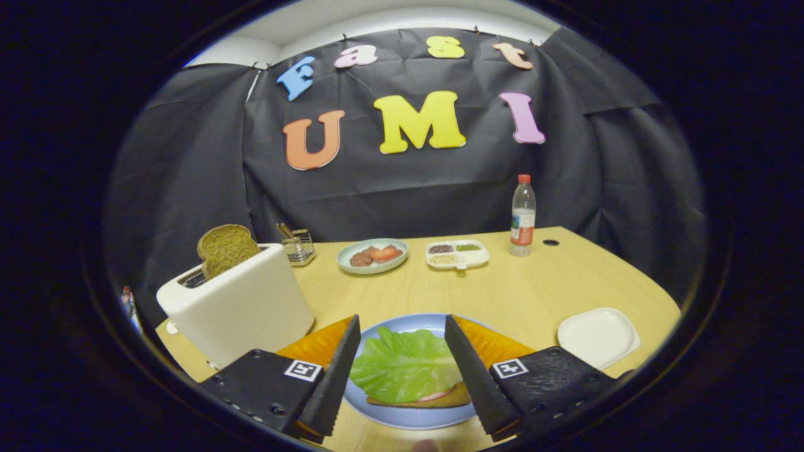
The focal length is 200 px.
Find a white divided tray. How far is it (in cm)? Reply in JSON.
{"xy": [456, 253], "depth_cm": 53.0}
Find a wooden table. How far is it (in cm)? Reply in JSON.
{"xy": [502, 289], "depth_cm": 35.9}
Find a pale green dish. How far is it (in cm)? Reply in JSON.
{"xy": [372, 255], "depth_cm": 56.8}
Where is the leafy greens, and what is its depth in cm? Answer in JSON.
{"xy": [402, 367], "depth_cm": 18.8}
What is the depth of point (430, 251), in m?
0.573
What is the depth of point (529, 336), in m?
0.213
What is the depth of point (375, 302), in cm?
36.7
